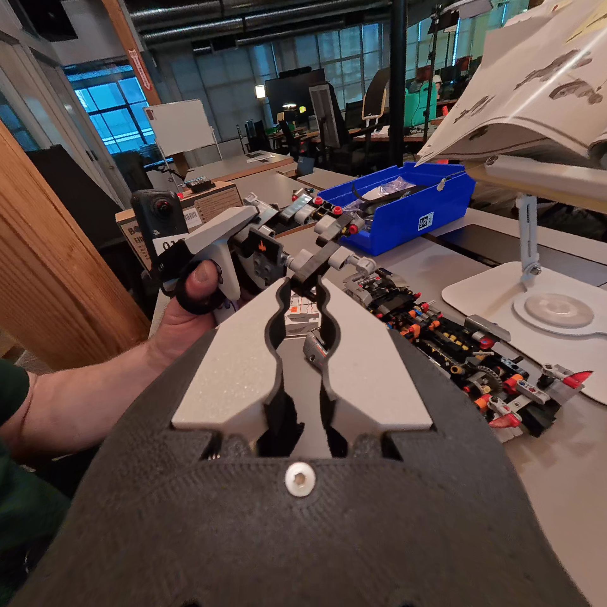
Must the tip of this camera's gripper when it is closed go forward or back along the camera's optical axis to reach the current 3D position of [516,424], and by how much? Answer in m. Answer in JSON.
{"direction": "forward", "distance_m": 0.037}

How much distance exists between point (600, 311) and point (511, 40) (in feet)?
1.199

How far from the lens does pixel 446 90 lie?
461.2 centimetres

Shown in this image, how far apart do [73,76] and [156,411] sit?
7008mm

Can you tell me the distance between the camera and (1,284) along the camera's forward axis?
0.477m

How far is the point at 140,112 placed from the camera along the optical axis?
16.246 feet

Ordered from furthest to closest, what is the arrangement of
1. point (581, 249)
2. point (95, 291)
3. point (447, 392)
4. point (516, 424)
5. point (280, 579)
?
1. point (95, 291)
2. point (581, 249)
3. point (516, 424)
4. point (447, 392)
5. point (280, 579)

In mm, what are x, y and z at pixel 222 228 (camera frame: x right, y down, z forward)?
(-56, -52, 175)

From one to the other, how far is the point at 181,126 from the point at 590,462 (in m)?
4.973

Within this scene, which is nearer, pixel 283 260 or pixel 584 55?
pixel 283 260

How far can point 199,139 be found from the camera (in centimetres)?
400.3

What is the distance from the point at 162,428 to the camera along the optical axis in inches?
2.43

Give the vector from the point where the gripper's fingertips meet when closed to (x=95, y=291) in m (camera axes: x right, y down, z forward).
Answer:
(-0.468, -0.011, 0.419)

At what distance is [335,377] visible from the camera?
76 millimetres

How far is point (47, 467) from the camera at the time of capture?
0.344m

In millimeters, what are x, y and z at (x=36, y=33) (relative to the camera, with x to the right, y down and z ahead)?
(-3906, -3952, 3726)

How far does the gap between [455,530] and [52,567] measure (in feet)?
0.221

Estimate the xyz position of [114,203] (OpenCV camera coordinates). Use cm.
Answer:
(-86.6, -45.7, 116.8)

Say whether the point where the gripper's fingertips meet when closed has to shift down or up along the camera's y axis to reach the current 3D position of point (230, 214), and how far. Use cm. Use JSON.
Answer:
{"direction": "up", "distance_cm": 4.5}

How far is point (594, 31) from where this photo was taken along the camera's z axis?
215mm

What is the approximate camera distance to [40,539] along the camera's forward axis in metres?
0.228

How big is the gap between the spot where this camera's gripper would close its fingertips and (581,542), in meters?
0.257

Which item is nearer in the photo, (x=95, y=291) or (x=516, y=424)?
(x=516, y=424)

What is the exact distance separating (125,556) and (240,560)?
1.8 centimetres

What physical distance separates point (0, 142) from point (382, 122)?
3.280 meters

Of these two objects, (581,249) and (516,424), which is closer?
(516,424)

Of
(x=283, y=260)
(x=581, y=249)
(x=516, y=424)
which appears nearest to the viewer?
(x=283, y=260)
